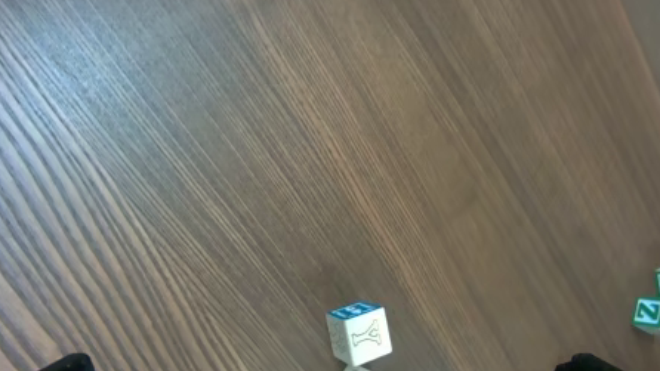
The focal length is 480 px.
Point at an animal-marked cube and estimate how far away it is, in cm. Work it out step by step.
Pixel: (357, 325)
Edges: (330, 339), (386, 327)
Size in the image = √((386 − 330)² + (339 − 327)²) = 57 px
Real size ≈ 3.7 cm
Distance = focal length × real size ÷ size in the image = 480 × 3.7 ÷ 57 = 31.2 cm
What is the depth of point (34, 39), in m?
0.256
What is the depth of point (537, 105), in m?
0.421
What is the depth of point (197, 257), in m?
0.288
